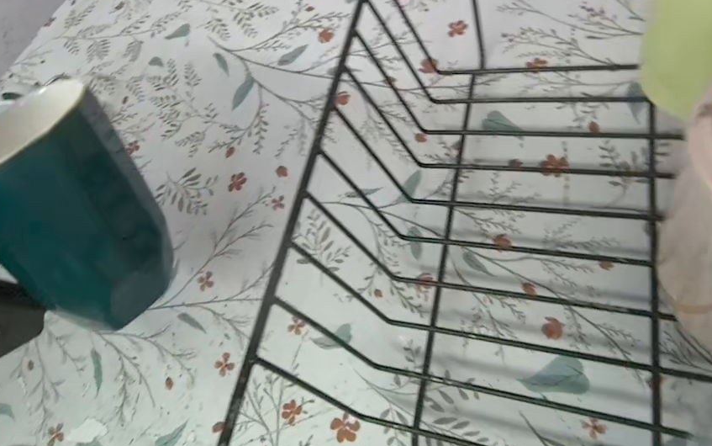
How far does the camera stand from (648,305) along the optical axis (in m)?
0.324

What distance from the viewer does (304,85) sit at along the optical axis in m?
0.477

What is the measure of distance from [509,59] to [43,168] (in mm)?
327

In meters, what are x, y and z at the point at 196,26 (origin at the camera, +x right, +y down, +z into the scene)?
(-0.167, -0.191, 0.557)

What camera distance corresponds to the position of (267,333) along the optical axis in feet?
1.266

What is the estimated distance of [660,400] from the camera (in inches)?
11.19

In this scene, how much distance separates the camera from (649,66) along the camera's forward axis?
330 mm

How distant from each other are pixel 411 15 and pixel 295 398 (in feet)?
0.997

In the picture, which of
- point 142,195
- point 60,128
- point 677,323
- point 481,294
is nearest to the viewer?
point 60,128

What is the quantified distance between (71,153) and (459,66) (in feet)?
0.964

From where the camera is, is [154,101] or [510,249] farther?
[154,101]

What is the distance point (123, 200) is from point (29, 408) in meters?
0.230

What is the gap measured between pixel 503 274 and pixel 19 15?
2.261ft

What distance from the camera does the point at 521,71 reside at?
414 millimetres

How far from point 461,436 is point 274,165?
22.9 cm

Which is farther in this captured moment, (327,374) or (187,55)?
(187,55)

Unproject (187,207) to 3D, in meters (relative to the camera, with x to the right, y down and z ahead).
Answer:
(-0.140, -0.013, 0.455)

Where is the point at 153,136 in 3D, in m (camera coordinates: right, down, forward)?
(-0.189, -0.076, 0.504)

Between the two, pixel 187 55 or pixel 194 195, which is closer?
pixel 194 195

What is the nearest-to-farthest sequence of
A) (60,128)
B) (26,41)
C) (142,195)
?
(60,128)
(142,195)
(26,41)

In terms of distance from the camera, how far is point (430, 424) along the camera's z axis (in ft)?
1.088

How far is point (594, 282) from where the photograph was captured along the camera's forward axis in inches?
13.33

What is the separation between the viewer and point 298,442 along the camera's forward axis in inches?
13.73
